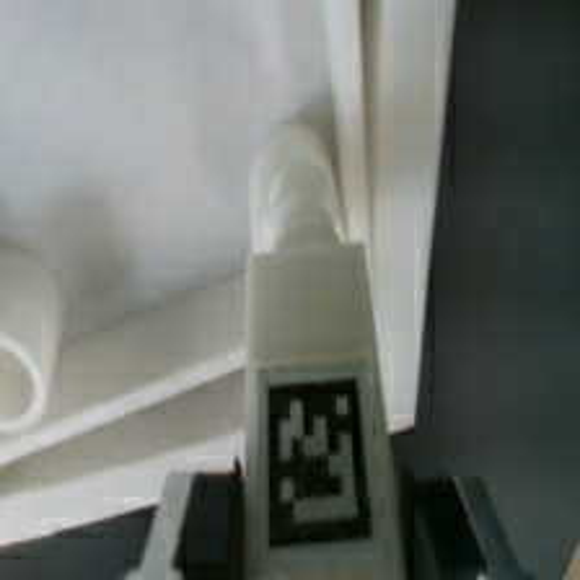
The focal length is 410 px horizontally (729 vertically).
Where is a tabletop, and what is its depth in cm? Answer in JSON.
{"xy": [156, 156], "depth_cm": 15.5}
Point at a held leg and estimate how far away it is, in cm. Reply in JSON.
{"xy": [317, 363], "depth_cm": 8.9}
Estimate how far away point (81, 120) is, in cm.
14.6
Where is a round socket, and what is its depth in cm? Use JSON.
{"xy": [299, 187], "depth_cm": 11.5}
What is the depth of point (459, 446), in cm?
25.9
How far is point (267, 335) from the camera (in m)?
0.09
